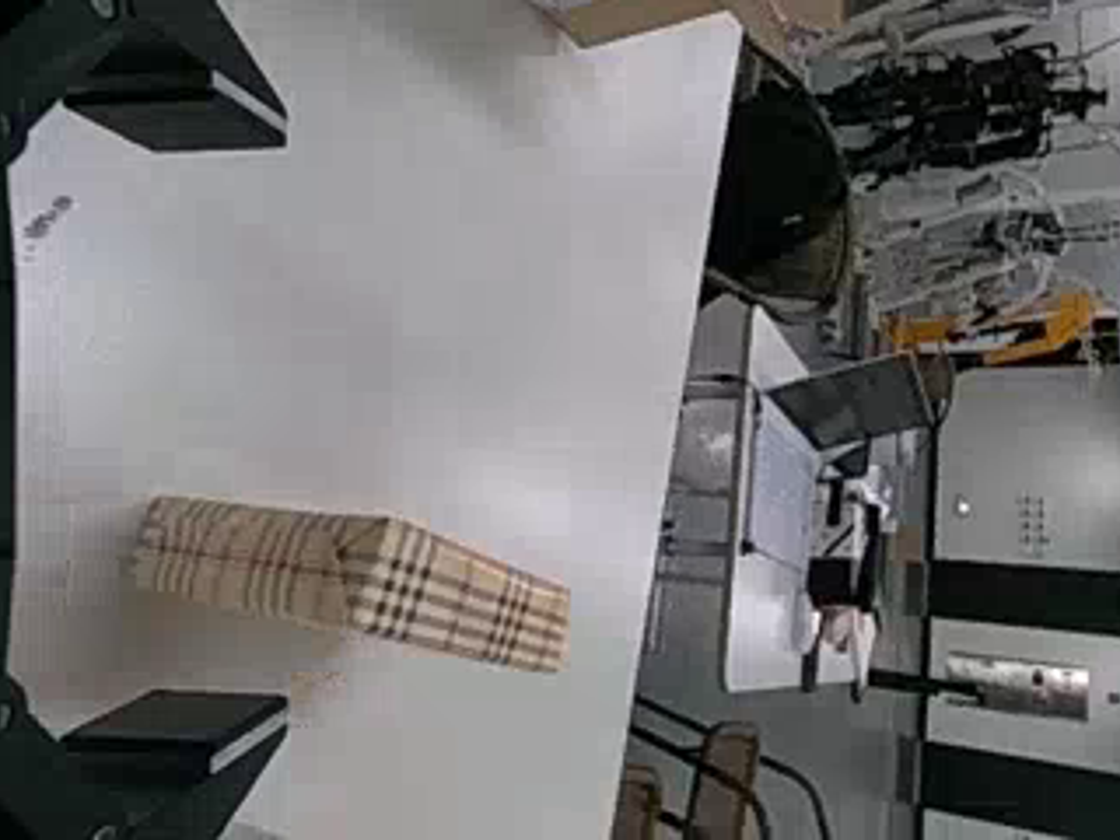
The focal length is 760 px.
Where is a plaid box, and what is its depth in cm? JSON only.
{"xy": [369, 575], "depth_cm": 19.8}
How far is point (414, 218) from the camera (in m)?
0.354
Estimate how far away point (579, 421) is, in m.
0.500
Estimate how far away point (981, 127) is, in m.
3.001
